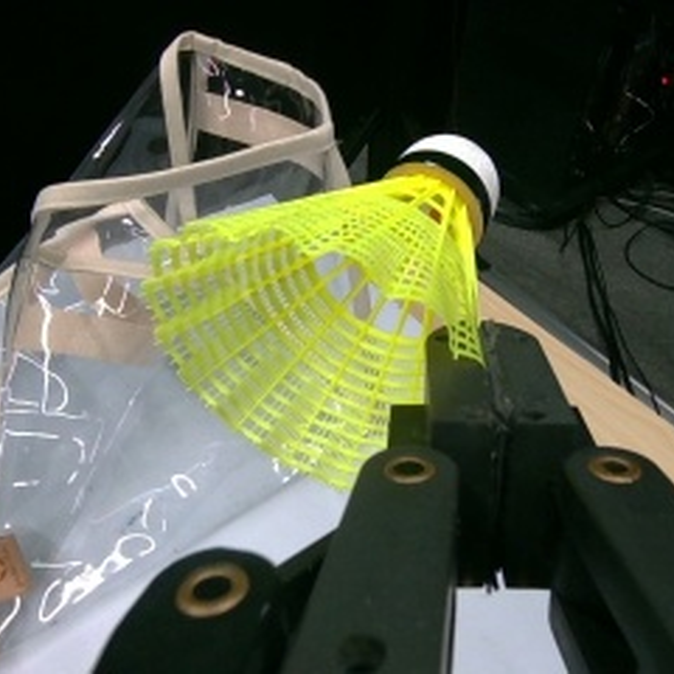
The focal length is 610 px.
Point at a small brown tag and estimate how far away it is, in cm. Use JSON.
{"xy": [7, 571], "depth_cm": 30.3}
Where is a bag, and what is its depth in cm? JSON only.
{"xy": [68, 467], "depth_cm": 35.9}
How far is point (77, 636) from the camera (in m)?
0.308
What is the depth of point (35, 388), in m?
0.336
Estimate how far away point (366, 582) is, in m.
0.055
